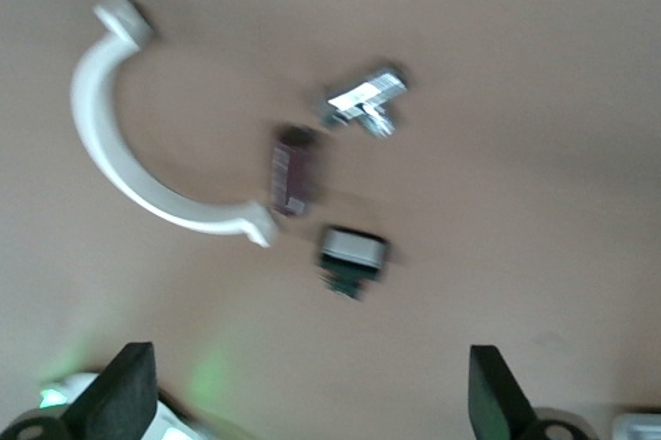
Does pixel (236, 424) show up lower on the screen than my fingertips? yes
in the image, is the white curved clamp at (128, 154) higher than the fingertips yes
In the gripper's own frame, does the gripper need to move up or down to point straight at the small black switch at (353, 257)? down
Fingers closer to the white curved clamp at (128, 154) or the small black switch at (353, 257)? small black switch
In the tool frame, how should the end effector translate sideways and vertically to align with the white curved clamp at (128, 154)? left by 0.161 m, up by 0.055 m
